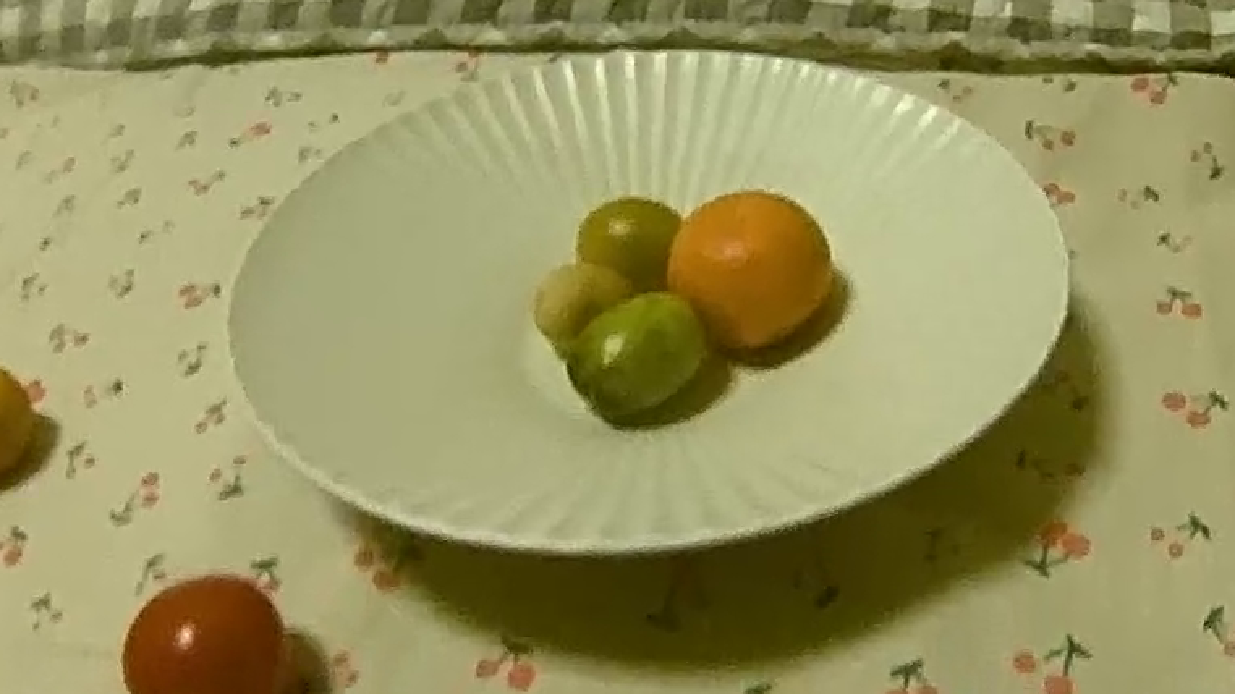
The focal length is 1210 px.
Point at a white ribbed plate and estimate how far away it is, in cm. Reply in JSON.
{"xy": [403, 371], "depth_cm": 30.0}
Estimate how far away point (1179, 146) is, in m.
0.376
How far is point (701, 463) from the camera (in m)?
0.269
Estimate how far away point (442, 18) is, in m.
0.460
